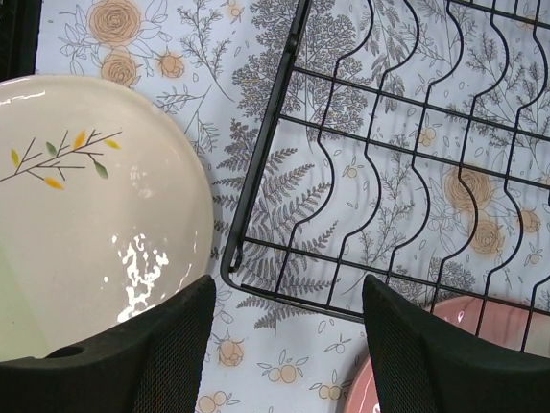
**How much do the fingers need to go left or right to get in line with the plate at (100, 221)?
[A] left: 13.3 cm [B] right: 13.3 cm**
[A]

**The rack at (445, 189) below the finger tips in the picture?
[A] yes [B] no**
[B]

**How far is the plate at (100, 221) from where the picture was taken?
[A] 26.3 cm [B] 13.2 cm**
[A]

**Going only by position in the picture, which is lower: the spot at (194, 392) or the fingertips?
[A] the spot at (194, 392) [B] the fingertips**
[A]

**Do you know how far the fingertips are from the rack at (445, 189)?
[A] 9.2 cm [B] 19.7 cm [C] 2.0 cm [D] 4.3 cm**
[B]

